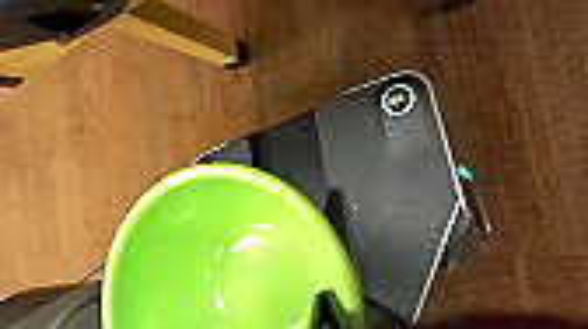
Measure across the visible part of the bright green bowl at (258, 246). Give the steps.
True size: about 10.6 cm
Endpoints: (113, 246), (341, 246)
Size in the image = 341 - 113 = 228 px
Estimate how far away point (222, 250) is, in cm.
17.1
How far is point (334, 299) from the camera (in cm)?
13.2
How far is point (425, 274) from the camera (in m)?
0.53
